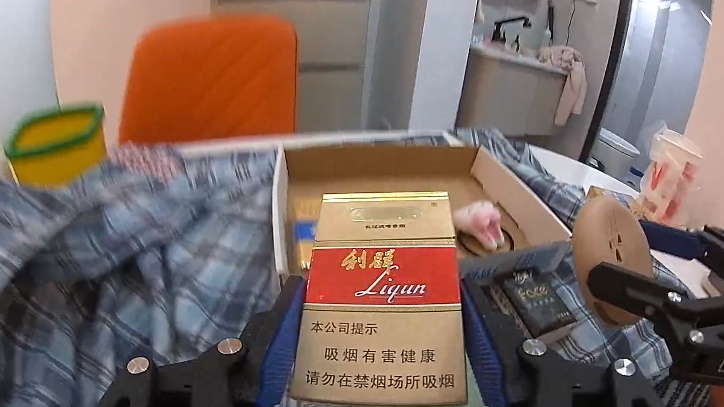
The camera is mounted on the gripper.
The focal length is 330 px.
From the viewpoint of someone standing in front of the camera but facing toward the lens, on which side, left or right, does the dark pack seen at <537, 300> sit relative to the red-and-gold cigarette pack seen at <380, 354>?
left
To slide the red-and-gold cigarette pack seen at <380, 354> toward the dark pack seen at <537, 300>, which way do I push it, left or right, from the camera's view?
right
